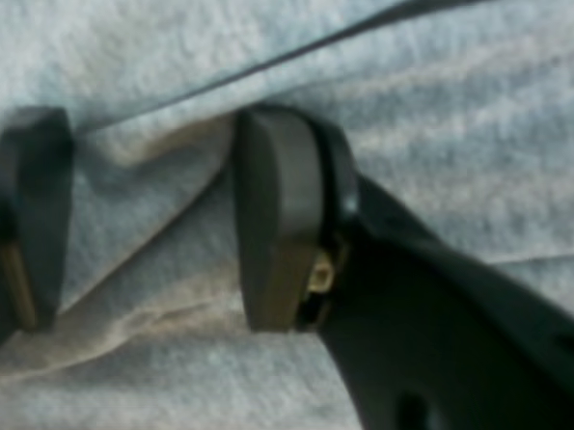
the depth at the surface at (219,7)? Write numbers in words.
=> four inches
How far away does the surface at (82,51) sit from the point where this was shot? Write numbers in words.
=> four inches
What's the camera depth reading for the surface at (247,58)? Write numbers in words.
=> four inches
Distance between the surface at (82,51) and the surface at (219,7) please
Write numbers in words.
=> one inch
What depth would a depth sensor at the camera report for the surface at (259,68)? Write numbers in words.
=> four inches
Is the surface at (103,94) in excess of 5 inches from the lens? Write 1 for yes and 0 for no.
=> 0
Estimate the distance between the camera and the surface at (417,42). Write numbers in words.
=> four inches
